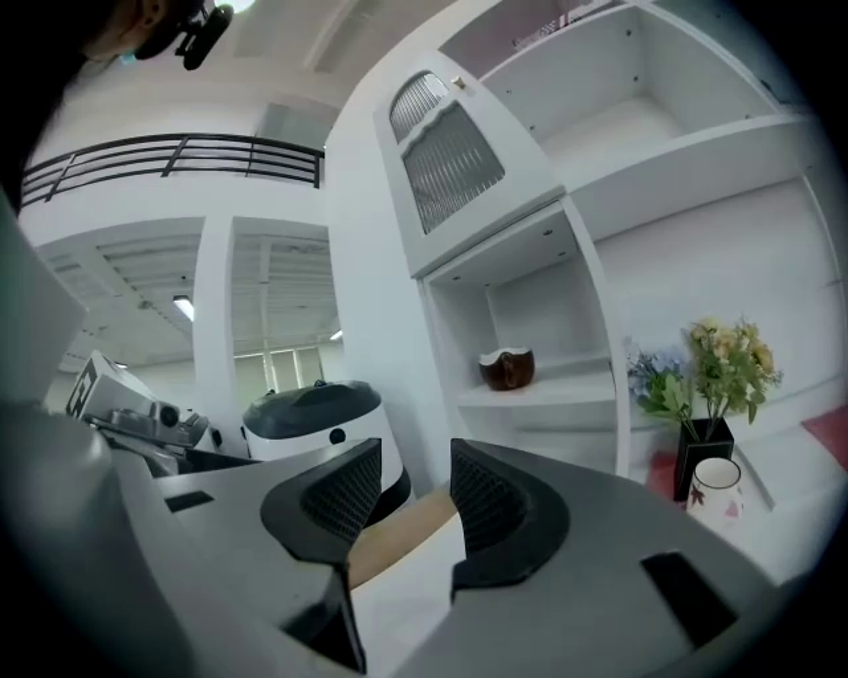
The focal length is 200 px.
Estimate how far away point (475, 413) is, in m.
0.392
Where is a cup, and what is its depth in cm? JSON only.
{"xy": [505, 368], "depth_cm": 31.4}
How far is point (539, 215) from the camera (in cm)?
21.9
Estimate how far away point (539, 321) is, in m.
0.448
